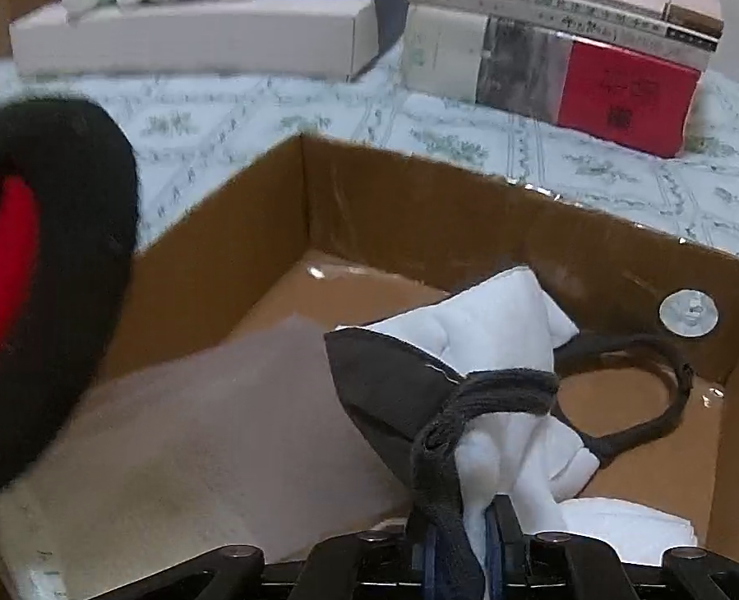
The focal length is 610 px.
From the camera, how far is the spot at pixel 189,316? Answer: 22.5 centimeters
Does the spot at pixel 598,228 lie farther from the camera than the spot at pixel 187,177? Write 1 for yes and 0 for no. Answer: 0
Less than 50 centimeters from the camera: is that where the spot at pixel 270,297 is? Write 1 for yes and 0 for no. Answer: 1
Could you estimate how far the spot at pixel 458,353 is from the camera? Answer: 14.5 centimeters
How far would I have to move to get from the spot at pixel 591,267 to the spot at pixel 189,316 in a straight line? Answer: 15.5 centimeters
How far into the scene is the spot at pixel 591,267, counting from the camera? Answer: 23.2 centimeters
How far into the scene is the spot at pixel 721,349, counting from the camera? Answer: 22.0 centimeters
